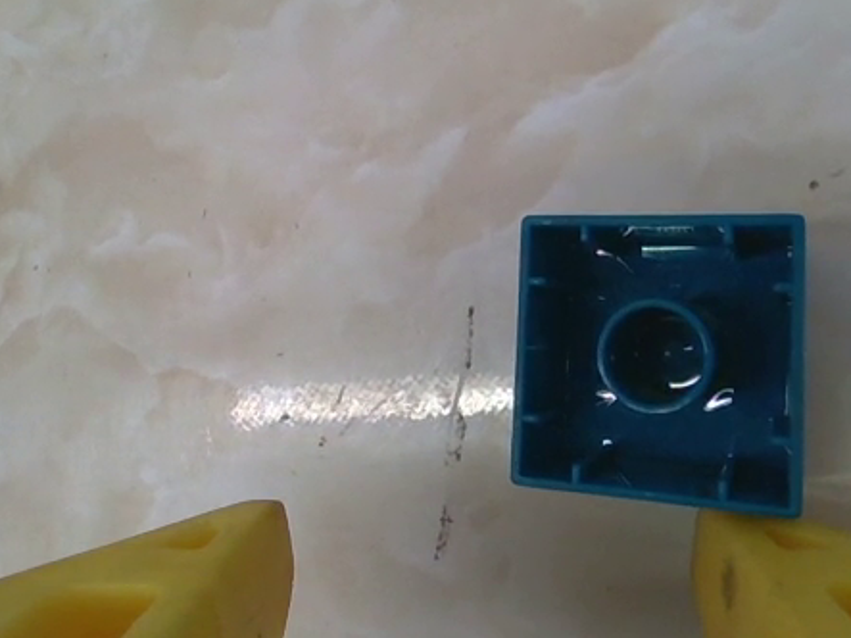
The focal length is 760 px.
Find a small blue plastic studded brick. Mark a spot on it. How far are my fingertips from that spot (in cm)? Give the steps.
Where the fingertips would meet: at (493, 539), depth ≈ 9.3 cm
Small blue plastic studded brick: at (606, 398), depth ≈ 9.7 cm
Ahead = object depth − fingertip depth = 9.7 − 9.3 = 0.4 cm
Right of the fingertips ≈ 1.4 cm
Down from the fingertips ≈ -1.7 cm
Total distance = √(ahead² + right² + down²) = √(0.4² + 1.4² + (-1.7)²) = 2.2 cm
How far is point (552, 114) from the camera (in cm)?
11.5
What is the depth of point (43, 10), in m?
0.160
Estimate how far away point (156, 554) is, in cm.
7.5
